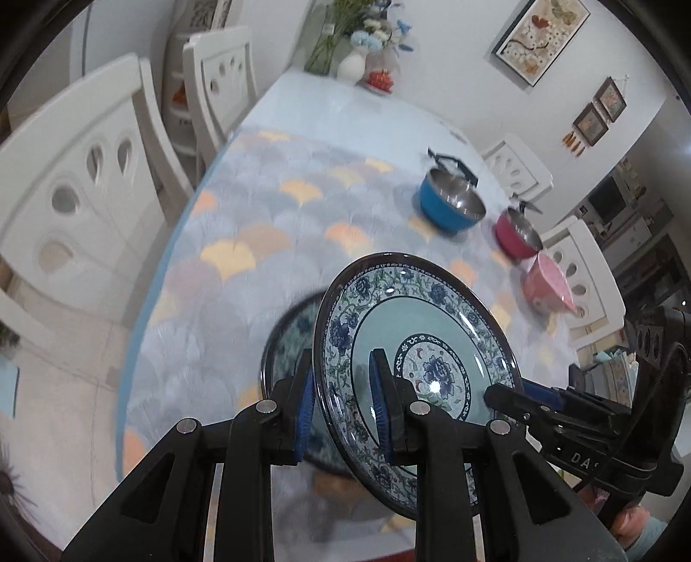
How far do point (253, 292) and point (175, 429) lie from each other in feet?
0.602

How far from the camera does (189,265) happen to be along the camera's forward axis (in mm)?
225

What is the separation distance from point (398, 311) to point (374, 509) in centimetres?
18.1

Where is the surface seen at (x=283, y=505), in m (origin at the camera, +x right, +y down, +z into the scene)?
(-0.046, 0.171, 0.154)

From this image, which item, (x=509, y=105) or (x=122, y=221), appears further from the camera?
(x=509, y=105)

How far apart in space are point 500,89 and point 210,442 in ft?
4.483

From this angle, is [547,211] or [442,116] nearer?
[442,116]

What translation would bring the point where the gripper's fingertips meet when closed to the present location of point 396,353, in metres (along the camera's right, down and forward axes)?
(0.031, 0.003, 0.018)

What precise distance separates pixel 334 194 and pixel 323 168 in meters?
0.061

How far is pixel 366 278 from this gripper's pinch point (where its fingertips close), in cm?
5.0

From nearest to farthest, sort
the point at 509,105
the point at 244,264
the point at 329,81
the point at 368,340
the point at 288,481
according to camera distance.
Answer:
the point at 368,340 → the point at 288,481 → the point at 244,264 → the point at 329,81 → the point at 509,105

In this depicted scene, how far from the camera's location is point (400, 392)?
9.1cm

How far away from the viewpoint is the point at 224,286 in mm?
230

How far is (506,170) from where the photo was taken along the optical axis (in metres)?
0.815

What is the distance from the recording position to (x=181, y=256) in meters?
0.225

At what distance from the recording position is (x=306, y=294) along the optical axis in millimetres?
259

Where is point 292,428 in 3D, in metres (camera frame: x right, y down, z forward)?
(-0.015, 0.043, 0.072)

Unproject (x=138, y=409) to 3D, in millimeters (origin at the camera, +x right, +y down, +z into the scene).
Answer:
(-161, 95, 147)

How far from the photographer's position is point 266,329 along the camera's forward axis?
0.742ft

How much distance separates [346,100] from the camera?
0.628 metres

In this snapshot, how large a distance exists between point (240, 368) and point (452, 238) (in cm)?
37.0

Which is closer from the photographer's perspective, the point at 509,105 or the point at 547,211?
the point at 509,105

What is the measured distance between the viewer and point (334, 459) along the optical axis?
6.45 inches

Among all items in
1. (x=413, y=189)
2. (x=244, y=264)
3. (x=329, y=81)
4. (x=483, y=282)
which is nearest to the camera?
(x=244, y=264)

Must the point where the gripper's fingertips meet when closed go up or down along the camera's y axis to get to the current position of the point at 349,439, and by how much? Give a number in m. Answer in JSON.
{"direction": "down", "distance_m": 0.034}

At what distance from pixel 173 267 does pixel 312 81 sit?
2.534 ft

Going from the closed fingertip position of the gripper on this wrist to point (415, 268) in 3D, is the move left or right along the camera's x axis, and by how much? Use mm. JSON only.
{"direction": "right", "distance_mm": 51}
